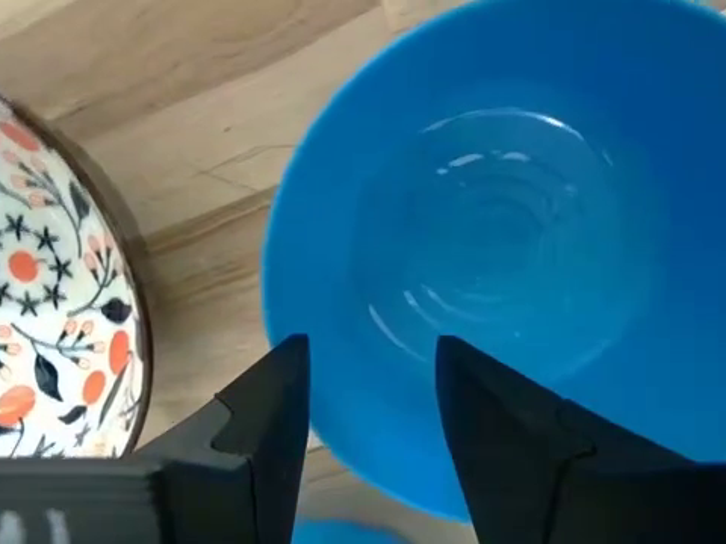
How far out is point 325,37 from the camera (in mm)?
138

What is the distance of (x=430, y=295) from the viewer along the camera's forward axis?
15.3 cm

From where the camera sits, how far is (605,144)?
0.137 meters

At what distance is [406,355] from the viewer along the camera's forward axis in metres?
0.155

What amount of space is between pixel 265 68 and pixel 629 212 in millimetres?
111

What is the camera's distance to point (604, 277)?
148mm

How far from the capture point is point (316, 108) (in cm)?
14.2

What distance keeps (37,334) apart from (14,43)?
0.289 feet

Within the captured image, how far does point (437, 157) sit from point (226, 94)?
0.211 ft

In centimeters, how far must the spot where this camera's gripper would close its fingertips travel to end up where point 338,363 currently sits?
2.9

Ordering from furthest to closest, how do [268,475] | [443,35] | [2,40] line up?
1. [2,40]
2. [443,35]
3. [268,475]

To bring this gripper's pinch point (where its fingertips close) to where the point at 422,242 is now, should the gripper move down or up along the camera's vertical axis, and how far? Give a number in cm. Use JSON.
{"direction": "up", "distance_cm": 2.9}

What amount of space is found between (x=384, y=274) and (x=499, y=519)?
0.084 metres

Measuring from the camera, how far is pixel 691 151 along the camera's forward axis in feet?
0.402

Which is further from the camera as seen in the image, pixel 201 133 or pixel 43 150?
pixel 201 133

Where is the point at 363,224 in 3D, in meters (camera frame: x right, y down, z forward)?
(0.000, -0.014, 0.145)

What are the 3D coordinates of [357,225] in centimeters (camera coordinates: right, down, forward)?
(-0.2, -1.4, 14.5)

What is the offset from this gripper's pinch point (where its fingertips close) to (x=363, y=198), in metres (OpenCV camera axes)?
(-0.004, -0.041, 0.032)

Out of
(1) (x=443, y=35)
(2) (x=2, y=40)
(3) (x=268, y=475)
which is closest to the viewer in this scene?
(3) (x=268, y=475)

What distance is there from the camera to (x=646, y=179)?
0.136 m

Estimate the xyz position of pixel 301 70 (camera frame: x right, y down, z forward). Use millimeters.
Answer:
(-18, -58, 140)

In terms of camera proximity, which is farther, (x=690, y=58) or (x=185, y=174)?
(x=185, y=174)

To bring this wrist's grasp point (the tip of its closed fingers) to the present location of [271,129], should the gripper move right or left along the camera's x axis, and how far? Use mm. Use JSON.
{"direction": "left", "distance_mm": 31}

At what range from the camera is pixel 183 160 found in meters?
0.146

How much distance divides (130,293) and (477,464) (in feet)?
0.338

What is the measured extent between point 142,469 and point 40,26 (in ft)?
0.508

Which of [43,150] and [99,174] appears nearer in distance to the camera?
[43,150]
